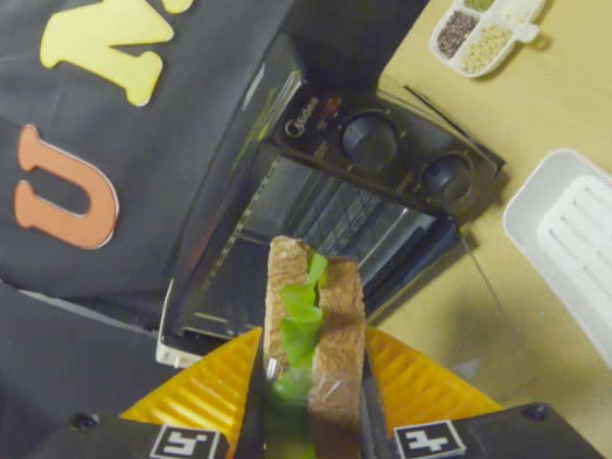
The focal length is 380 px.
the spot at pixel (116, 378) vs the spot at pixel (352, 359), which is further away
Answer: the spot at pixel (116, 378)
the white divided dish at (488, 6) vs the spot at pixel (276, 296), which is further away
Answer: the white divided dish at (488, 6)
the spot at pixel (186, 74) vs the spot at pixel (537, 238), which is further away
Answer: the spot at pixel (186, 74)
